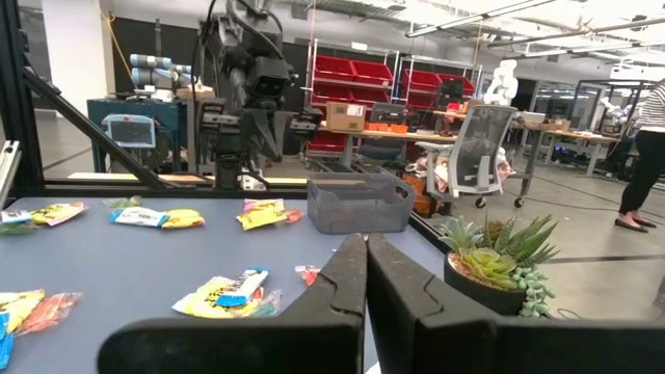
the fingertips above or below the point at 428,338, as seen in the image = Above
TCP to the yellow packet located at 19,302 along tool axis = 18.1 cm
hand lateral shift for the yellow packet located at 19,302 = Left 33.2 cm
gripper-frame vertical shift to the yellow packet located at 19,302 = Down 17.2 cm
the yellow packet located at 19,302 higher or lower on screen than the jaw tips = Lower
